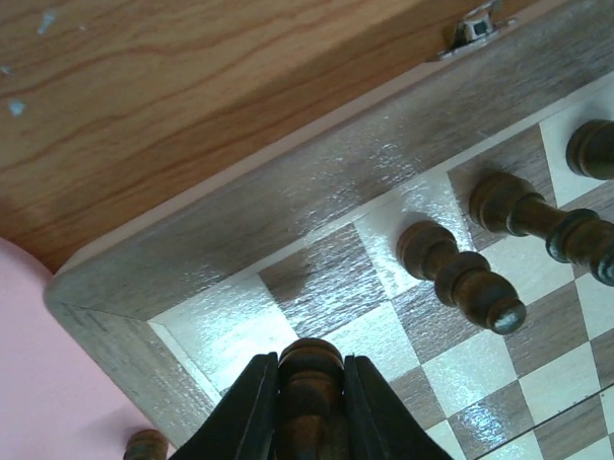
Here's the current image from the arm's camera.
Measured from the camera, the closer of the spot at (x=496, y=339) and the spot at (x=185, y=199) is the spot at (x=185, y=199).
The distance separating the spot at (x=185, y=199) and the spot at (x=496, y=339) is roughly 11.5 cm.
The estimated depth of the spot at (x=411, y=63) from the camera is 12.6 cm.
